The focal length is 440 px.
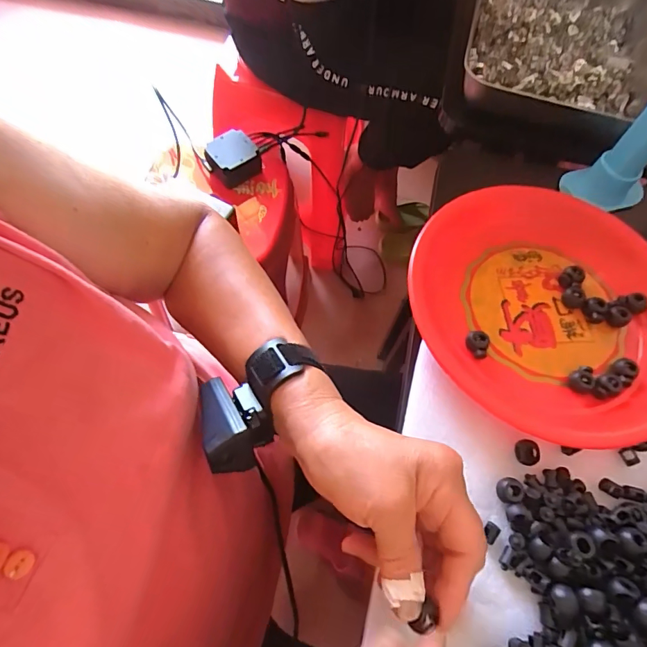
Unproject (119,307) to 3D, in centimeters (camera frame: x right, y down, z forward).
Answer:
(-11.5, -0.9, 24.9)

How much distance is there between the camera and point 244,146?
76.3 cm

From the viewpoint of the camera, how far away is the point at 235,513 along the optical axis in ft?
1.136

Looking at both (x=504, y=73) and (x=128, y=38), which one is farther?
(x=128, y=38)

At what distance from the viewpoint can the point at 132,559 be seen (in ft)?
0.791

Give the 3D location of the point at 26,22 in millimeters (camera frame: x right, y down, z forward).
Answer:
(-1021, -1033, 1515)

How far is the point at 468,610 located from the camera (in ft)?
0.917

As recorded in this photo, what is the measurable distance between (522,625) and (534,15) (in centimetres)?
62.3

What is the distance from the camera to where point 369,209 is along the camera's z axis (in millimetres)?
1150

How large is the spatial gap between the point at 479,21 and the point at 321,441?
0.540 metres

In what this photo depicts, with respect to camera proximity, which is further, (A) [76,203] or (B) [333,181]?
(B) [333,181]

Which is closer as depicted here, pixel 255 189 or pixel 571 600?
pixel 571 600

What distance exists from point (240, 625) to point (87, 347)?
296 mm

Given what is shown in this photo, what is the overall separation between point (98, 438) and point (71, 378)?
34 mm

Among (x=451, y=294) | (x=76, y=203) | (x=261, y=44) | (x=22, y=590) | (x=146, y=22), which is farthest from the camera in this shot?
(x=146, y=22)

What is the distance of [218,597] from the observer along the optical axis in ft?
1.097

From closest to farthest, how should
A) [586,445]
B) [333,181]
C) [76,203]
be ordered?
[76,203], [586,445], [333,181]

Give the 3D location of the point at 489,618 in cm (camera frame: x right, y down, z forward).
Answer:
(10.5, 18.7, 27.9)

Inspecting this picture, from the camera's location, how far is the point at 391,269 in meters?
1.224

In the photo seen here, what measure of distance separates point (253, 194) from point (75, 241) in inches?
23.03

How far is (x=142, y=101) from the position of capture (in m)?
1.664

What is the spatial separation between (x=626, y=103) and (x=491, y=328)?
13.23 inches

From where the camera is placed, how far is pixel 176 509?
274 millimetres
